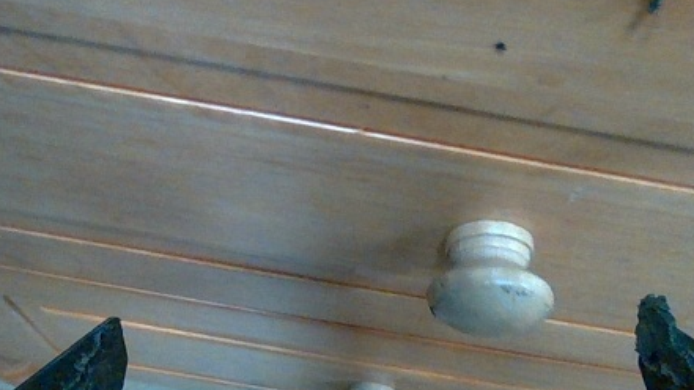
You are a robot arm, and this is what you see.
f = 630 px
Question: By how much, and which way, is the knob at (493, 279) off to the side of the gripper? Measure in millimeters. Roughly is fine.
Answer: 23 mm right

Question: The knob at (493, 279) — how far ahead of the fingertips along the approach axis? Measure in millimeters. Roughly is fine.
Answer: 15 mm

